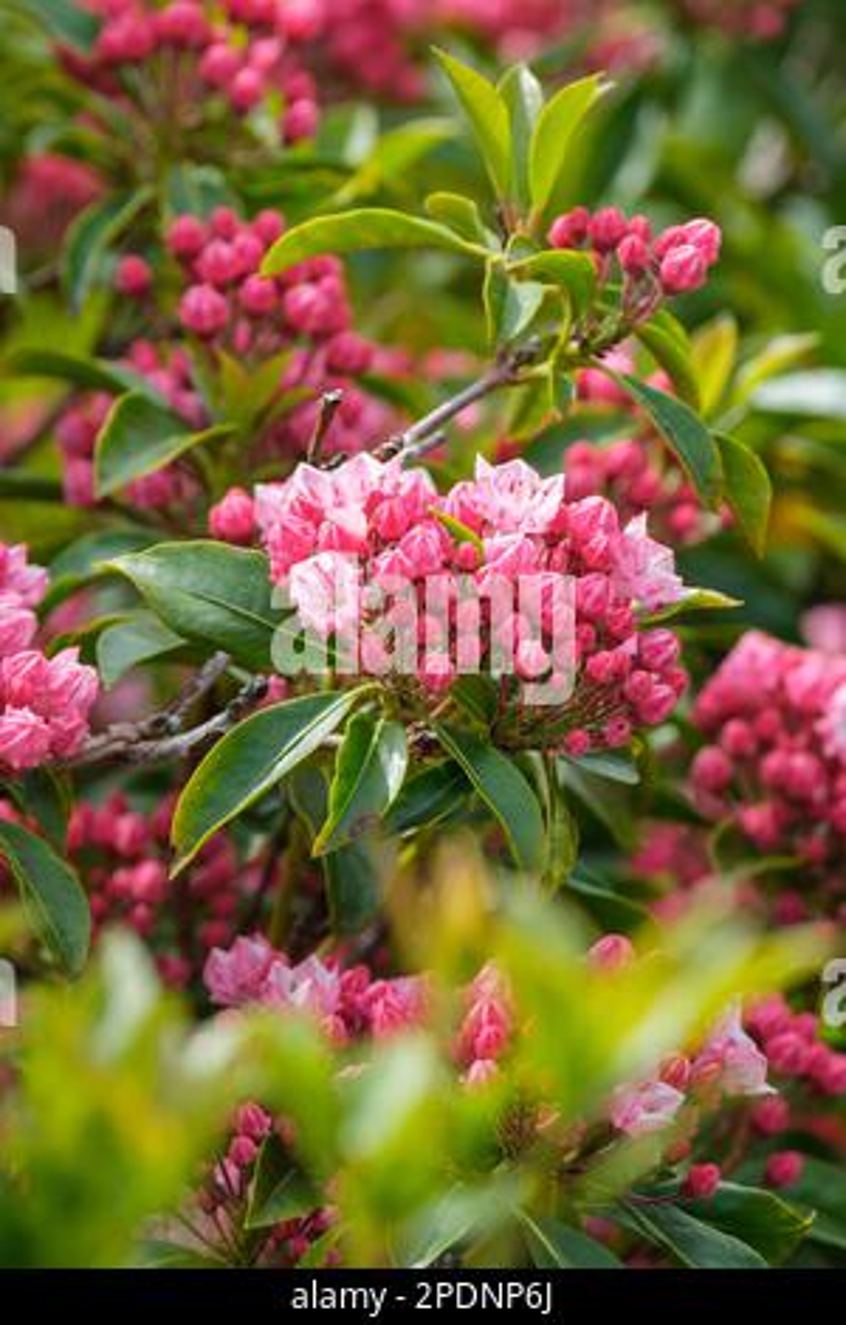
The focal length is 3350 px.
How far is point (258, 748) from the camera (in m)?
0.753
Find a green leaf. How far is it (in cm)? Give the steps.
Location: (362, 238)
Edges: (274, 243), (486, 249)
Span in the image = √((486 - 274)² + (249 - 243)²) = 212 px
True span ≈ 5.2 cm
Depth = focal length · true span / span in the image = 3350 · 5.2 / 212 = 82.2 cm
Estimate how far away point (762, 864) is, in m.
0.906
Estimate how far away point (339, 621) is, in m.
0.748
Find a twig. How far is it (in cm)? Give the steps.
Location: (173, 742)
Edges: (60, 765), (266, 689)
Span in the image = √((266 - 60)² + (765 - 689)²) = 220 px
True span ≈ 5.2 cm
Depth = focal length · true span / span in the image = 3350 · 5.2 / 220 = 79.2 cm
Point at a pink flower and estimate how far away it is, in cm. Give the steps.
Location: (647, 568)
Edges: (627, 525), (661, 607)
Span in the image = √((661 - 627)² + (607 - 525)²) = 89 px
True span ≈ 2.0 cm
Depth = focal length · true span / span in the image = 3350 · 2.0 / 89 = 75.3 cm
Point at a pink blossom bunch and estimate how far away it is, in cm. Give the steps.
Location: (486, 551)
Edges: (260, 494), (683, 675)
Span in the image = √((683 - 260)² + (675 - 494)²) = 460 px
True span ≈ 10.4 cm
Depth = focal length · true span / span in the image = 3350 · 10.4 / 460 = 75.7 cm
